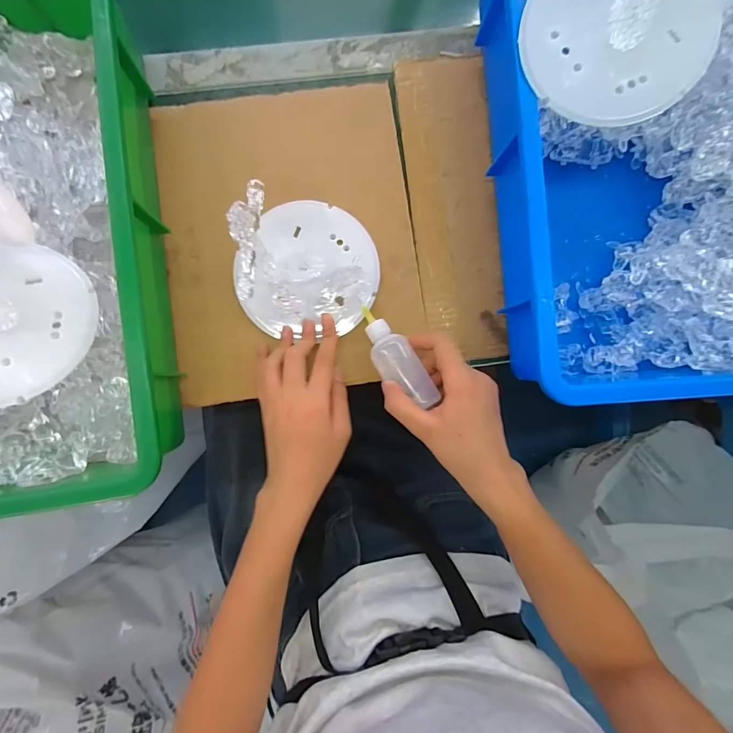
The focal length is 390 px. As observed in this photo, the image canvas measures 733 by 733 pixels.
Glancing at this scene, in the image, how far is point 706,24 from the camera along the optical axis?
0.267 m

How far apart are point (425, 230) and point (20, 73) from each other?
37.5cm

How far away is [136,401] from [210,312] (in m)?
0.120

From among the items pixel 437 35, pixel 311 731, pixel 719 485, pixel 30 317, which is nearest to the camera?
pixel 30 317

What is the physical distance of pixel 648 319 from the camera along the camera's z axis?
1.108 ft

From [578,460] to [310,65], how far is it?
2.642 feet

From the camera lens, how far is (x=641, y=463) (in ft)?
2.604

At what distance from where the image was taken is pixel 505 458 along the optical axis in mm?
313

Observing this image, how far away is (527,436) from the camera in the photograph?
3.831ft

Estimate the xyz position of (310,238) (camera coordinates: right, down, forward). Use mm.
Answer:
(-53, -121, 356)

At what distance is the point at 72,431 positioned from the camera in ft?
0.963

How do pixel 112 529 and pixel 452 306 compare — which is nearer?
pixel 452 306

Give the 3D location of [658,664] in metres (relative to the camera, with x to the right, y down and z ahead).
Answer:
(0.225, 0.228, 0.325)

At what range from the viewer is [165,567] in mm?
792

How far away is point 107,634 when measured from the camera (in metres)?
0.696

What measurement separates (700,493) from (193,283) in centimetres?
91.6

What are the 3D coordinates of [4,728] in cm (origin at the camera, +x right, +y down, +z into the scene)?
(-54.5, 54.0, 60.7)

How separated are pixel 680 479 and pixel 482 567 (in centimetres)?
57.7

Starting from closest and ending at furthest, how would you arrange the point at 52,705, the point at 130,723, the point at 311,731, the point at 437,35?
the point at 311,731
the point at 437,35
the point at 52,705
the point at 130,723

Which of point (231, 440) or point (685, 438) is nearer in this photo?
point (231, 440)

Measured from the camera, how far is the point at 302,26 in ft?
4.369

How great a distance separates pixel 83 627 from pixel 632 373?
34.84 inches

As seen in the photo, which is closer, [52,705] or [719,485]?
[52,705]
